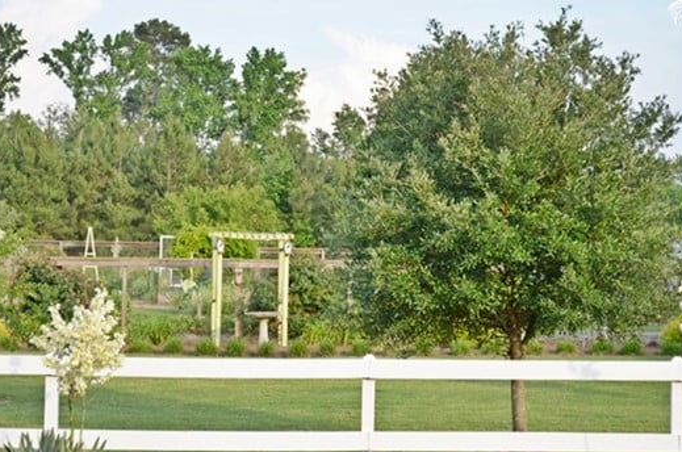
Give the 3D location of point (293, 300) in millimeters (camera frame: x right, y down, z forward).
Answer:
(-1034, 1623, 29489)

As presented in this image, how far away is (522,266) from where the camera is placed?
42.5ft

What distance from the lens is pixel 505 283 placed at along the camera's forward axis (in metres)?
13.2

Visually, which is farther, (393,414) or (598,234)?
(393,414)

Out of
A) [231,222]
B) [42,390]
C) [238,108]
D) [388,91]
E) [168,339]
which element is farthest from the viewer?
[238,108]

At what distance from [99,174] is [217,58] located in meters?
24.7

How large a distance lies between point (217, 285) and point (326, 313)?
1242 centimetres

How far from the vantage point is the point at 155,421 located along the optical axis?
54.0 feet

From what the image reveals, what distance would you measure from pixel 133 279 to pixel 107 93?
34600 millimetres

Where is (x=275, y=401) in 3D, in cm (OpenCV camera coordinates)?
(-94, 251, 1932)

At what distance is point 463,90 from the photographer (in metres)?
13.9

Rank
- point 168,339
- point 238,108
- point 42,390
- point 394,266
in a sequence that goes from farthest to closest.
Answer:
point 238,108 > point 168,339 > point 42,390 > point 394,266

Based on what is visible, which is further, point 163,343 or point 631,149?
point 163,343

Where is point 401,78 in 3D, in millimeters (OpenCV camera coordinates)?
(688, -1682, 15346)

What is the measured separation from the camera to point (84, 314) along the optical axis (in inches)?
294

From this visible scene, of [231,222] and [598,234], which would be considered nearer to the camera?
[598,234]

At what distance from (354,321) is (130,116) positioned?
66.8 m

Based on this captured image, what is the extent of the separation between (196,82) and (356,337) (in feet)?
164

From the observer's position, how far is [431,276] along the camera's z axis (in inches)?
508

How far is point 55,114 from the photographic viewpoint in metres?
70.2

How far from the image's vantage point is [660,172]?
13740mm

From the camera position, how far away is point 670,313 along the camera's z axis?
13.9 metres

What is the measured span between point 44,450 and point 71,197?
43.7m
